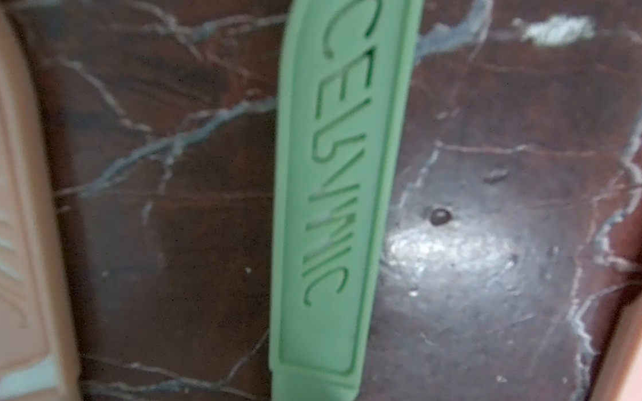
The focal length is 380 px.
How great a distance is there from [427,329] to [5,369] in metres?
0.087

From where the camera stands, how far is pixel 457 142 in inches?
2.77

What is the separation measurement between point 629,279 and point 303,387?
0.074 meters

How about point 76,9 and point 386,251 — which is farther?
point 386,251

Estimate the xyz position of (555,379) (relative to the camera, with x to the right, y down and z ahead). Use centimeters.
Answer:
(5.8, 4.2, 9.7)

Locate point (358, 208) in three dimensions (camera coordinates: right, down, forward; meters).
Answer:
(0.006, 0.001, 0.066)

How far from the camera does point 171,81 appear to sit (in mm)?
61

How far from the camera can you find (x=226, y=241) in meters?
0.073

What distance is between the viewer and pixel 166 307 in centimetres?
7.7

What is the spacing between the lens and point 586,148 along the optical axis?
0.241ft

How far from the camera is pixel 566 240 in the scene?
0.081 m

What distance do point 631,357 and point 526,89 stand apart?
0.062 metres

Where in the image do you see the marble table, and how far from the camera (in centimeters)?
(496,258), 8.1 centimeters

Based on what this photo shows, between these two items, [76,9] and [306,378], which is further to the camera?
[306,378]

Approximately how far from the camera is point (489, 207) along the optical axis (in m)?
0.076

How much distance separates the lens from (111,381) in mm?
83

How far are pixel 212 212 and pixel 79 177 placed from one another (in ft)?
0.077
